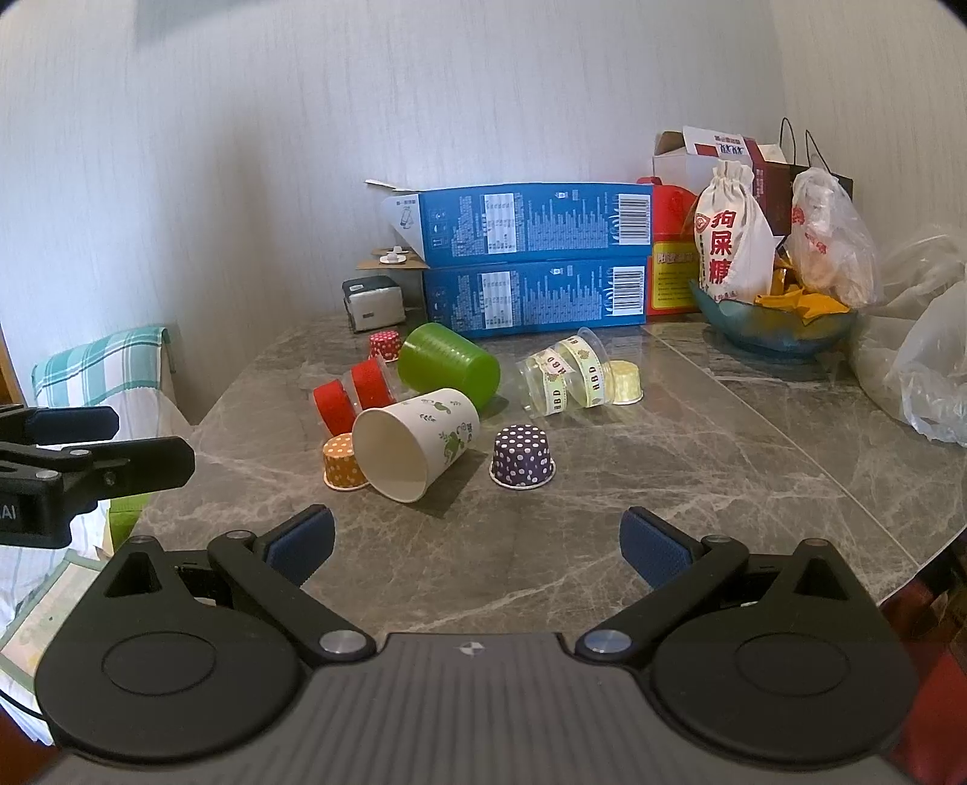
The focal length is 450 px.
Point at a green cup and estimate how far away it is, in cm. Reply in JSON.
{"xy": [451, 365], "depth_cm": 40.8}
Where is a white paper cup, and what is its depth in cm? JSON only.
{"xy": [417, 440], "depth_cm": 29.1}
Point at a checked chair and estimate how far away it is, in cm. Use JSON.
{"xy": [103, 368], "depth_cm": 69.8}
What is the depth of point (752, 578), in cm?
7.5
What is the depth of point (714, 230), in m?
0.48
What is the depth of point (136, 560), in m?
0.07
